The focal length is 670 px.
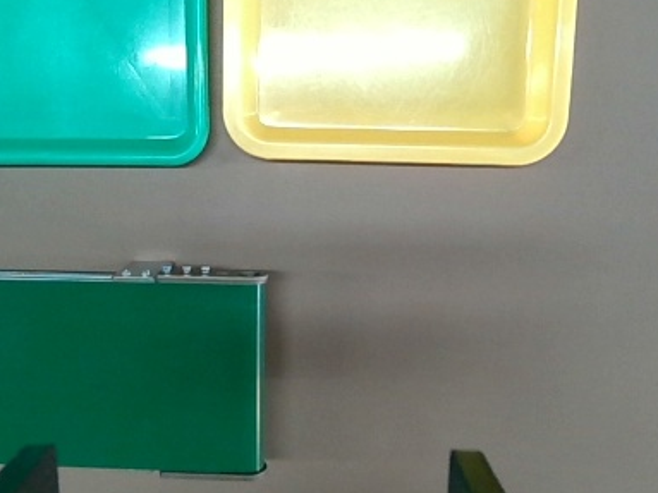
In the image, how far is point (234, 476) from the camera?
20.48 inches

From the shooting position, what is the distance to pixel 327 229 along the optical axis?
1.810ft

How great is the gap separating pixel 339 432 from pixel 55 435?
23.2 cm

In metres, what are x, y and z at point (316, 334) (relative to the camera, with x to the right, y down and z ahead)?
(-0.011, 0.074, 0.567)

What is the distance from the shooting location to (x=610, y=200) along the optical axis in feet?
1.79

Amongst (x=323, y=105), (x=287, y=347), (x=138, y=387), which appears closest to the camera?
(x=138, y=387)

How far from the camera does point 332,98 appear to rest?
0.53 metres

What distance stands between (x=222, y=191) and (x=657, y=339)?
1.257 ft

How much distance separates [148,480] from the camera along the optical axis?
59.1 cm

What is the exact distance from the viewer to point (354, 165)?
0.54m

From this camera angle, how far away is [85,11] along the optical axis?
1.707 ft

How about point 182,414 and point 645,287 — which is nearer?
point 182,414

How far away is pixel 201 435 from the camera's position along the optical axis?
0.51 m

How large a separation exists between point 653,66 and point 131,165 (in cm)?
42.7

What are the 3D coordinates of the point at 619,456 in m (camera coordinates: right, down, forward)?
(0.249, 0.180, 0.585)

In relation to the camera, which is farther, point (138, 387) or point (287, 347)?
point (287, 347)

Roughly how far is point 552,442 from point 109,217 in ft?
1.39

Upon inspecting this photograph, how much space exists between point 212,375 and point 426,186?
0.744ft

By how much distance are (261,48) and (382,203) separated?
0.519 ft

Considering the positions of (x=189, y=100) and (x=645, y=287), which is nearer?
(x=189, y=100)

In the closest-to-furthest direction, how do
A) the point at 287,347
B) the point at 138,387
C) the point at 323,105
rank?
the point at 138,387, the point at 323,105, the point at 287,347

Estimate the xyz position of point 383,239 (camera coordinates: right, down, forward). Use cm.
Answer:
(4.5, -0.6, 55.3)

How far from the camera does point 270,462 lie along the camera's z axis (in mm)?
587
